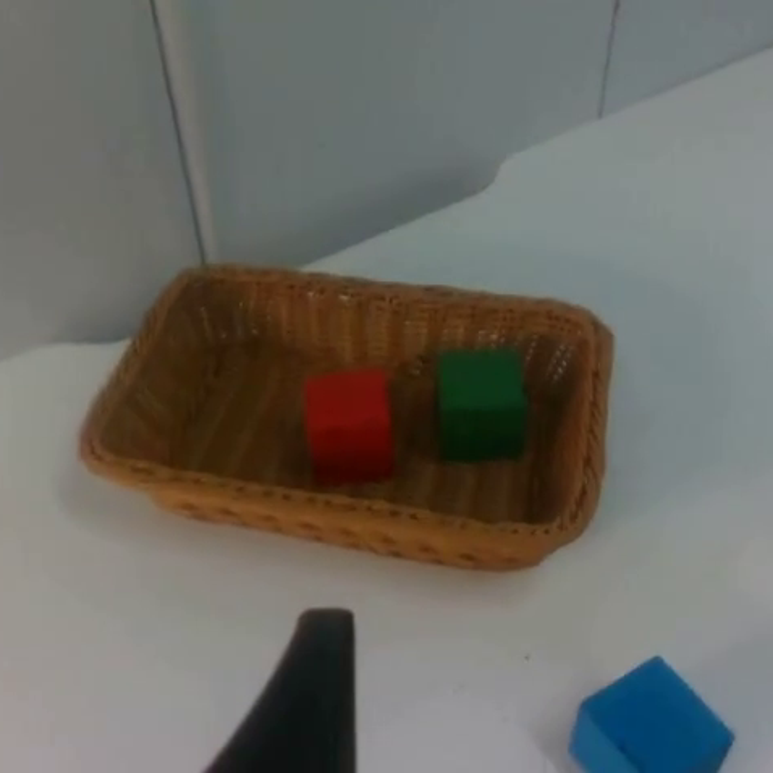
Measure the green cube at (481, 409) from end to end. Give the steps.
True span ≈ 6.7 cm
Edges: (481, 350), (481, 460)
Span in pixels = 460 − 350 = 110 px
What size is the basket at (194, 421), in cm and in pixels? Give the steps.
True span ≈ 29.1 cm
Edges: (106, 386), (604, 445)
Span in pixels = √((604 − 106)² + (445 − 386)²) = 501 px
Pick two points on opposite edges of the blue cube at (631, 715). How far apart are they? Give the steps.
True span ≈ 6.1 cm
Edges: (578, 715), (715, 715)
Span in pixels = 715 − 578 = 137 px
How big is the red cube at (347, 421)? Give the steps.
True span ≈ 6.7 cm
Edges: (342, 371), (354, 482)
Span in pixels = √((354 − 342)² + (482 − 371)²) = 112 px
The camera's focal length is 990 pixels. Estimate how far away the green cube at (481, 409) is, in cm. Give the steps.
Distance = focal length × true span ÷ span in pixels = 990 × 6.7 ÷ 110 = 60.3 cm
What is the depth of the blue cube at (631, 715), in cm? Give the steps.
Distance = focal length × true span ÷ span in pixels = 990 × 6.1 ÷ 137 = 44.1 cm
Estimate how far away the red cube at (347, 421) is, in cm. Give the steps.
Distance = focal length × true span ÷ span in pixels = 990 × 6.7 ÷ 112 = 59.2 cm
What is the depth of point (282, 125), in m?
0.714
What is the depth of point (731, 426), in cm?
64.1
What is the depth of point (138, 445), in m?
0.601
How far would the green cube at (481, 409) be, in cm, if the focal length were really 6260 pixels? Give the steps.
Distance = focal length × true span ÷ span in pixels = 6260 × 6.7 ÷ 110 = 381.3 cm
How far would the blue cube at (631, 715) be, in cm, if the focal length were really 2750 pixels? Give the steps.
Distance = focal length × true span ÷ span in pixels = 2750 × 6.1 ÷ 137 = 122.4 cm
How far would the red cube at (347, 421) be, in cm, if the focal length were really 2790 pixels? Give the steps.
Distance = focal length × true span ÷ span in pixels = 2790 × 6.7 ÷ 112 = 166.9 cm
